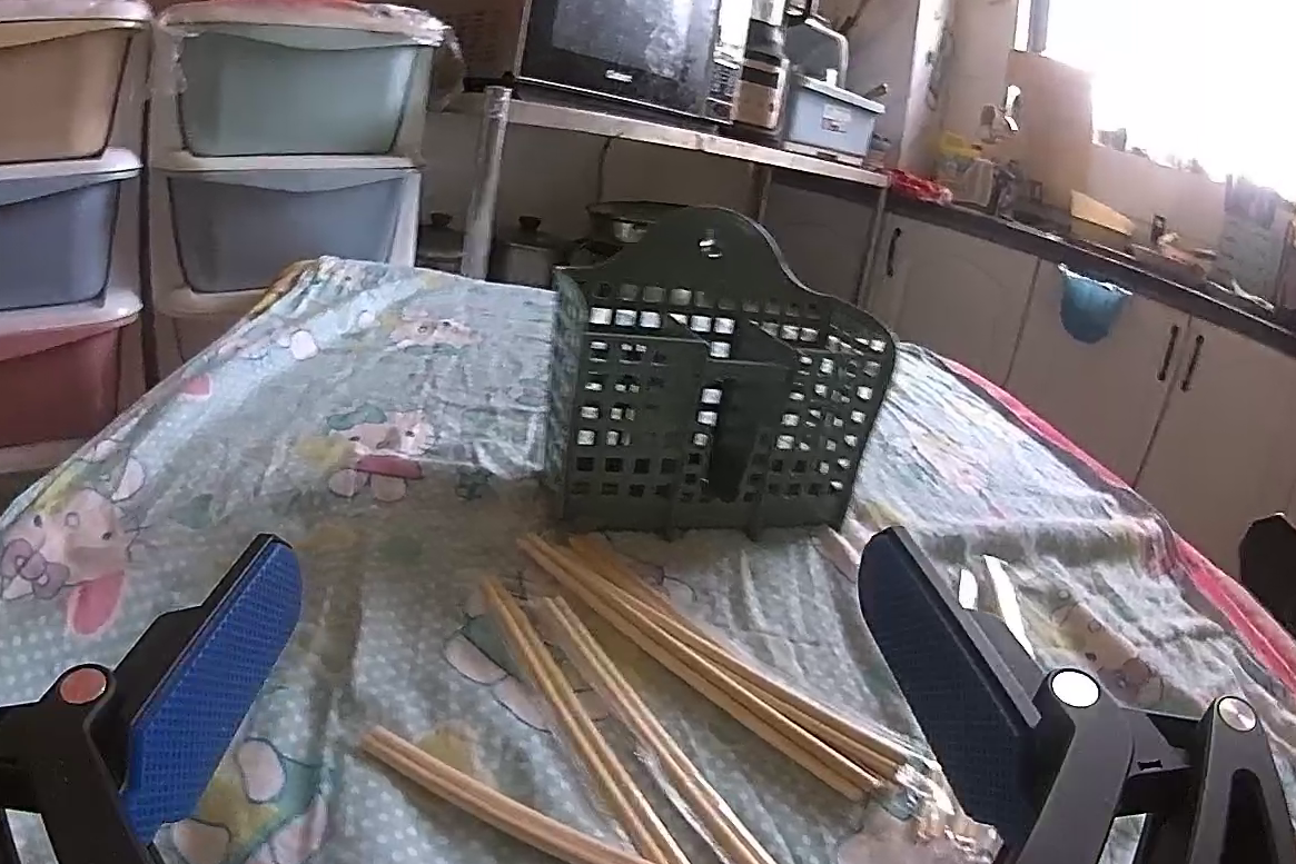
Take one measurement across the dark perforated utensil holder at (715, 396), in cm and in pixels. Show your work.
True size ~ 17.4 cm
Edges: (712, 526), (731, 211)
Apparent size = sqrt((731 - 712)**2 + (526 - 211)**2) = 316 px
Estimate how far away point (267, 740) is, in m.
0.185
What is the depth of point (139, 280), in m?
0.696
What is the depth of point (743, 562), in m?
0.327
